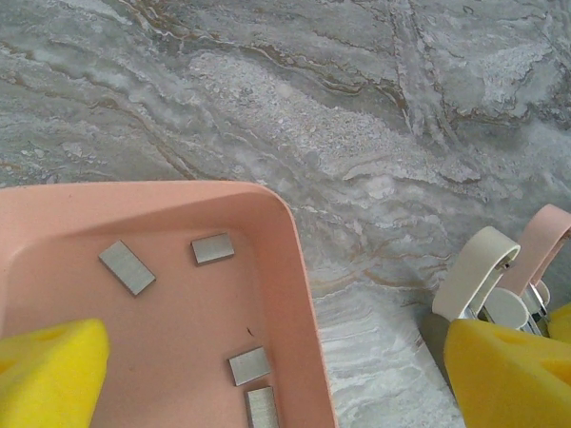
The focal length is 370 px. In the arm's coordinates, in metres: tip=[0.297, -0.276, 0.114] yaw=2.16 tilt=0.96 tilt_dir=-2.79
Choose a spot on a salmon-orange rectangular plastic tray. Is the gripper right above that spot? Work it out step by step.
Salmon-orange rectangular plastic tray: pixel (34, 275)
Where the gripper would land: (211, 363)
Gap right in the picture ≈ -0.082 m
Gap up in the picture ≈ 0.033 m
Picture right, in the arm's axes = (cos(yaw), sin(yaw)) = (cos(2.16), sin(2.16)) = (-0.556, 0.831)
Picture up, in the arm's axes = (-sin(yaw), cos(yaw)) = (-0.831, -0.556)
Move = gap right × picture right + gap up × picture up = -0.082 × (-0.556, 0.831) + 0.033 × (-0.831, -0.556) = (0.018, -0.086) m
New position = tip + move = (0.297, -0.276) + (0.018, -0.086) = (0.315, -0.362) m
Distance to move = √(0.018² + (-0.086)²) = 0.088 m
Lined up (within 0.02 m)? 0.088 ≥ 0.02, so no
